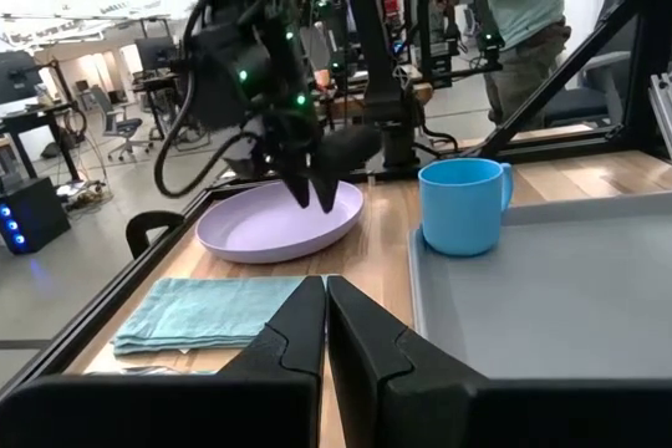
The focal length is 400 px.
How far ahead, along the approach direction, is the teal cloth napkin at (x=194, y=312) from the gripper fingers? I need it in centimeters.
29.5 cm
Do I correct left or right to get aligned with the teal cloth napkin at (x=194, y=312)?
left
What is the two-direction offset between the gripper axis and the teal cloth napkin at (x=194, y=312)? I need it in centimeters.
left: 12.1 cm; down: 18.9 cm
